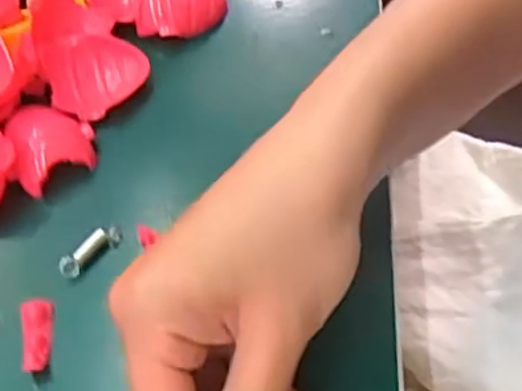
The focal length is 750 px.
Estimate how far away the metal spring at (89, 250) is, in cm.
29.2
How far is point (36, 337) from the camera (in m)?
0.273
